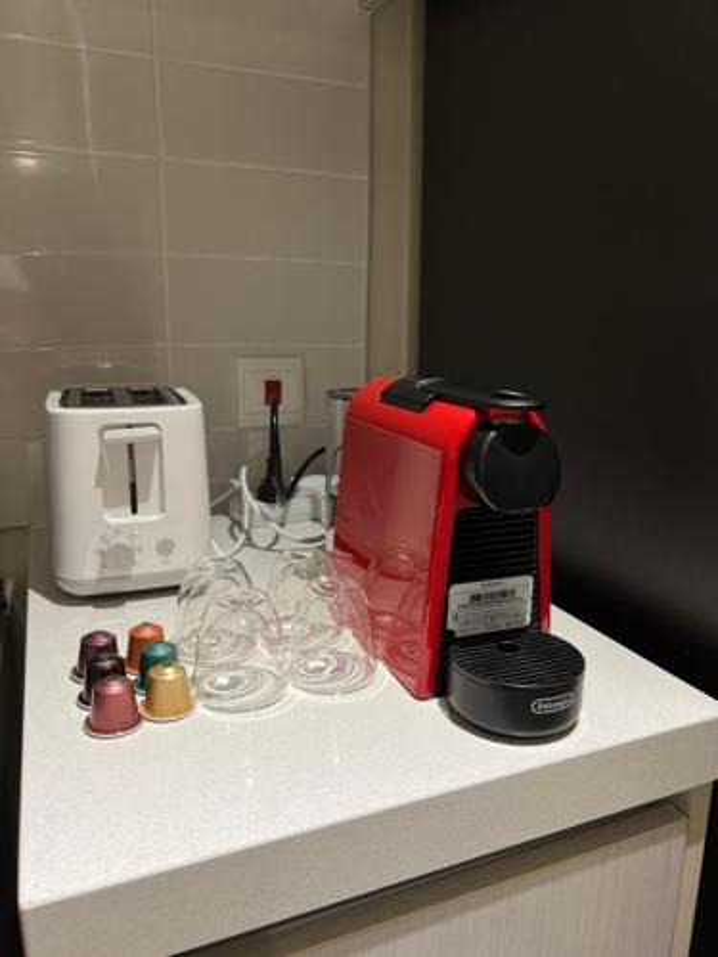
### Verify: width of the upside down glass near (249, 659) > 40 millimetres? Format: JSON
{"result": true}

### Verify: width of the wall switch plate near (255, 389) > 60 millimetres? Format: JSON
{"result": true}

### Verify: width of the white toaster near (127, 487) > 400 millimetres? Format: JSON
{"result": false}

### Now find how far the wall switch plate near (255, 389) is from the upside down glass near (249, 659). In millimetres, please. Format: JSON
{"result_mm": 420}

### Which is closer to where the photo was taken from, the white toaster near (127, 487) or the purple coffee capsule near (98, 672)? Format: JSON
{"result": "purple coffee capsule"}

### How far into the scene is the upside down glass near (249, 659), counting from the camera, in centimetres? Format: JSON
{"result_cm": 80.4}

